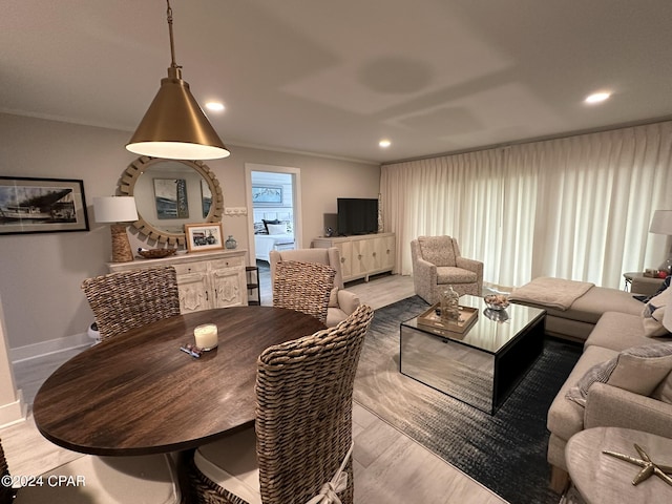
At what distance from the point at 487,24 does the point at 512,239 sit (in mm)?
3720

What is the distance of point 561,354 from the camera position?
262 centimetres

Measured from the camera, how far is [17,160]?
260 cm

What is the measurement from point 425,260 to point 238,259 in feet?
8.54

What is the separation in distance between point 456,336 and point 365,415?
861 millimetres

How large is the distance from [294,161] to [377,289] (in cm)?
249

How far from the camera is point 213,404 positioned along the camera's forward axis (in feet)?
3.03

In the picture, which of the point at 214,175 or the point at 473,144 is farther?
the point at 473,144

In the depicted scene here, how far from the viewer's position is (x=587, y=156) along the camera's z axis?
3781mm

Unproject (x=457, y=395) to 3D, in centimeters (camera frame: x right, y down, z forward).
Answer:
(87, 103, 210)

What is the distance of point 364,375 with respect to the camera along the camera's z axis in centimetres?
238

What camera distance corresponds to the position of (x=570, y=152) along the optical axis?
390 centimetres

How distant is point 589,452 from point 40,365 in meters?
3.92

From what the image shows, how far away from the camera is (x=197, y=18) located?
1.43 metres

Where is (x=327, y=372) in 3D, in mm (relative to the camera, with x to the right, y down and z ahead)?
(-24, 318, 770)

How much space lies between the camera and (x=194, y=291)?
3268 millimetres

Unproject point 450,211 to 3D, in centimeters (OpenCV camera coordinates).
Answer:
(205, -72, 518)

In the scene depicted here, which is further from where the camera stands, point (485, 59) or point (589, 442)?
point (485, 59)

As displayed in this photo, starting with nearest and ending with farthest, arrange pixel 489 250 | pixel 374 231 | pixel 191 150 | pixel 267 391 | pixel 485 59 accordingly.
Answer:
pixel 267 391
pixel 191 150
pixel 485 59
pixel 489 250
pixel 374 231

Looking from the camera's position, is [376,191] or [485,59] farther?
[376,191]

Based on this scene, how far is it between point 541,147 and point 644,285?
2.14 meters

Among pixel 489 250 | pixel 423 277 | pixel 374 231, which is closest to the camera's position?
pixel 423 277

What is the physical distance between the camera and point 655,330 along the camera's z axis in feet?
6.25
